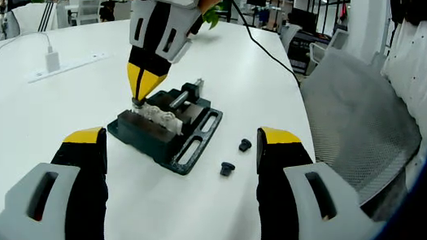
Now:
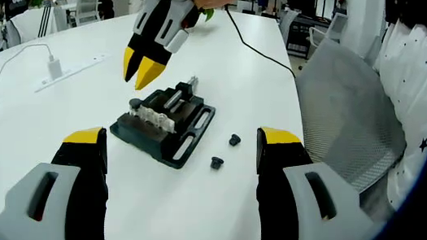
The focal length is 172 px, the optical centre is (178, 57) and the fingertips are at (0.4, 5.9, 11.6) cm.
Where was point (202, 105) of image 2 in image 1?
[208, 108]
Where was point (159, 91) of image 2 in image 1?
[163, 92]
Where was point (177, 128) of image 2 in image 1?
[184, 130]
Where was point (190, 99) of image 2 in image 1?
[197, 101]
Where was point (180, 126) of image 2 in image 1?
[186, 128]
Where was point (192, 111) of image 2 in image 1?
[199, 113]
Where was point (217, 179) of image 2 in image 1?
[227, 185]
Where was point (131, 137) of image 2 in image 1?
[132, 137]
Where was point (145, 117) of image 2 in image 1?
[149, 115]
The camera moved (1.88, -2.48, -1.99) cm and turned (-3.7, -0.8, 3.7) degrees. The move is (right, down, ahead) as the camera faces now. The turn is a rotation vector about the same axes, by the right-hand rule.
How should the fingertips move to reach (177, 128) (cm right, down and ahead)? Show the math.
Match in image 1: (184, 130)
Lens distortion: too large to triangulate
Depth ≈ 24.6 cm
Right of the camera ≈ -0.1 cm
Down from the camera ≈ 10.9 cm
From the fingertips = (right, down, depth) − fingertips = (-0.1, 10.9, 24.6) − (0.4, 5.9, 11.6) = (-0.5, 5.0, 13.0) cm
Would closing now pinch that exact spot? no
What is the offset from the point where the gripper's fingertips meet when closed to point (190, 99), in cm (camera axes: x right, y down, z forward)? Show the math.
Match in image 1: (197, 101)
Lens distortion: small
Corrected for the turn = (197, 101) rotated by (3.7, 0.8, -3.7) degrees = (202, 88)
Shift in x = 202 − 190 = 12 px
Pixels from centre = 202 − 178 = 24 px
Depth = (focal length × move right − pixels from centre × move ahead) / shift = (172 × 1.88 − 24 × (-1.99)) / 12 = (323.36 − (-47.76)) / 12 = 371.12 / 12 = 30.9 cm
Right of the camera ≈ 2.3 cm
Down from the camera ≈ 7.8 cm
From the fingertips = (right, down, depth) − fingertips = (2.3, 7.8, 30.9) − (0.4, 5.9, 11.6) = (1.9, 1.9, 19.3) cm
Would closing now pinch that exact spot? no
